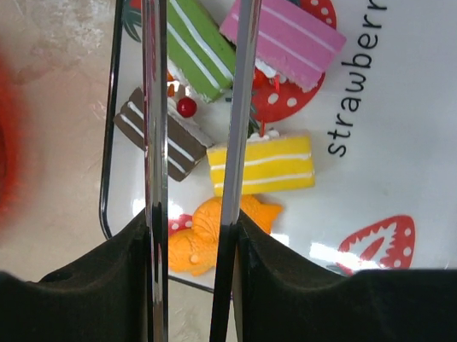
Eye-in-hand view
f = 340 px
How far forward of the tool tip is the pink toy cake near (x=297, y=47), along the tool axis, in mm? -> 92 millimetres.
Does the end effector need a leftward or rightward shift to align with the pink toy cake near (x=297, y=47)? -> Going by the photo, right.
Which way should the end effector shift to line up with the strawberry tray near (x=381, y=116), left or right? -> right
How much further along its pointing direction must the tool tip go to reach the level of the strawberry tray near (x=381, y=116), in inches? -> The strawberry tray near (x=381, y=116): 3.0 inches.
